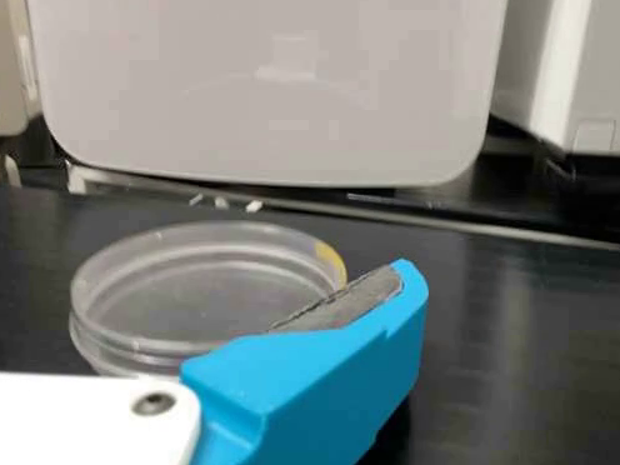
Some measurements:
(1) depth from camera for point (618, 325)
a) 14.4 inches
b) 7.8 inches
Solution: b)
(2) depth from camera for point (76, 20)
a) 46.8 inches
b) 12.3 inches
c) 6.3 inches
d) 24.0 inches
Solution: b)
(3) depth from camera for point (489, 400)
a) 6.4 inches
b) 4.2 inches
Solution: a)
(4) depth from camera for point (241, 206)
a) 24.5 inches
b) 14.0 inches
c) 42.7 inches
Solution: b)
